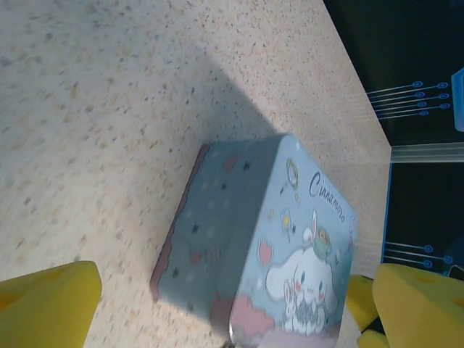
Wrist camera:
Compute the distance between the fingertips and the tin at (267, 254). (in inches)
3.0 inches.
